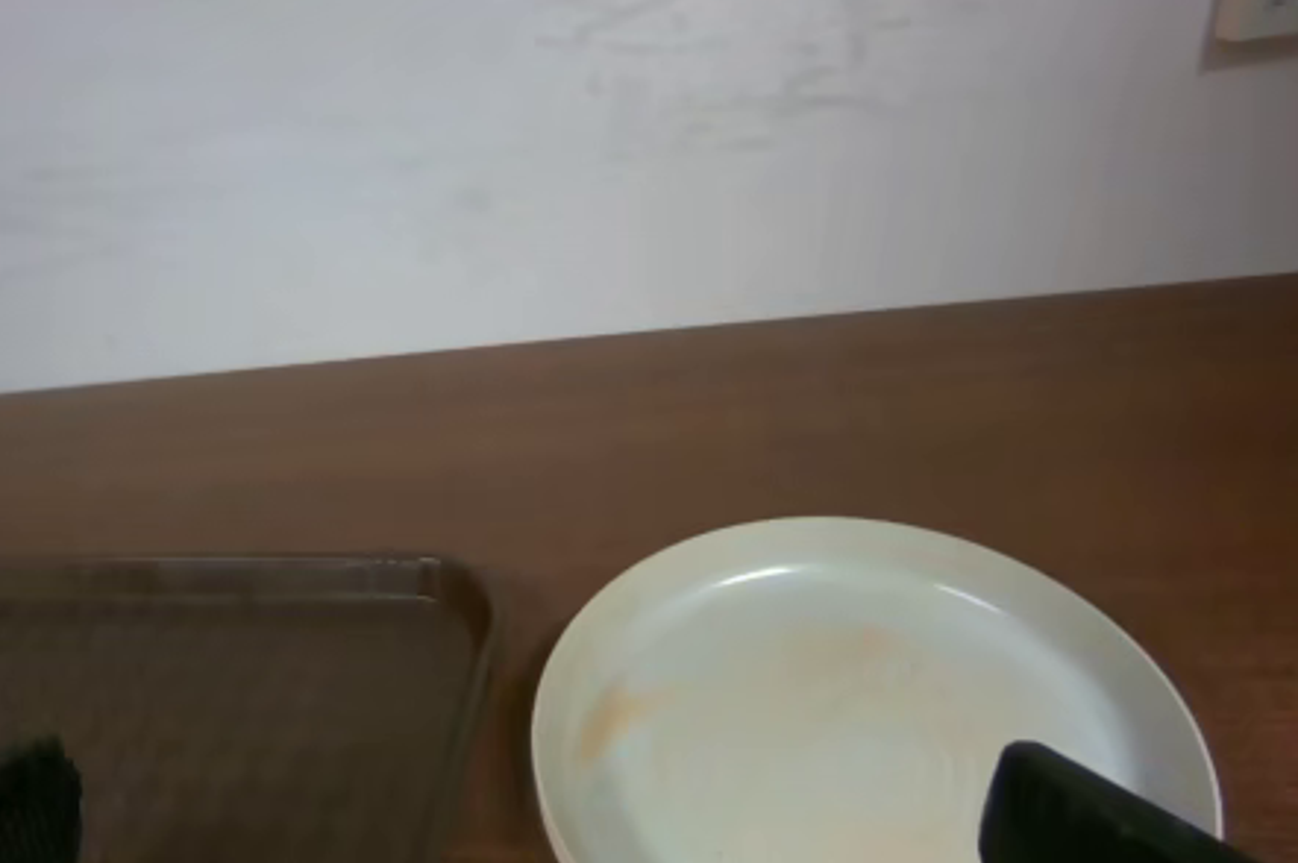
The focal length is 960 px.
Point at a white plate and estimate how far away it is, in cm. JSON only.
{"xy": [800, 676], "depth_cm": 32.2}
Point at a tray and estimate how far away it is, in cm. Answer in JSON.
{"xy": [251, 688], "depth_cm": 36.5}
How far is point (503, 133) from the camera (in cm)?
56.2
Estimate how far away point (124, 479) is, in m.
0.537
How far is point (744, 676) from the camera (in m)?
0.326
